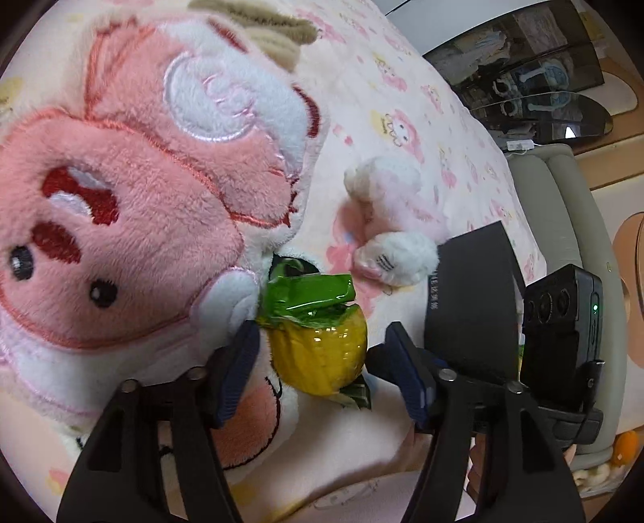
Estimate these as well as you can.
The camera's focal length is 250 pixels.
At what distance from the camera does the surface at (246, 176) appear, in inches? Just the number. 3.4
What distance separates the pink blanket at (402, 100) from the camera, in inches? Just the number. 13.0
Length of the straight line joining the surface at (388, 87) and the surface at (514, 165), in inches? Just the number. 45.2
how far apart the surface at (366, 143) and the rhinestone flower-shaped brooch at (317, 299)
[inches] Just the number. Rhinestone flower-shaped brooch not visible
